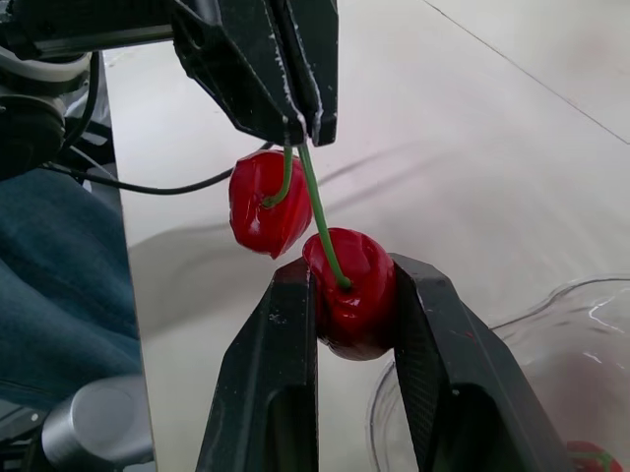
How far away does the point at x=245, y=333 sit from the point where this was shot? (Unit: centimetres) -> ~6.6 centimetres.
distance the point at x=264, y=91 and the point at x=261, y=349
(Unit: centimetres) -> ~4.3 centimetres.
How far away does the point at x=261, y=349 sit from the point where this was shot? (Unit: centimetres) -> ~6.3 centimetres.
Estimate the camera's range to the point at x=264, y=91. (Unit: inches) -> ~2.6 inches.
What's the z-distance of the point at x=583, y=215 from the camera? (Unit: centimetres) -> ~21.8 centimetres.
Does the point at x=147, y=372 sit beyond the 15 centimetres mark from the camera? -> Yes.
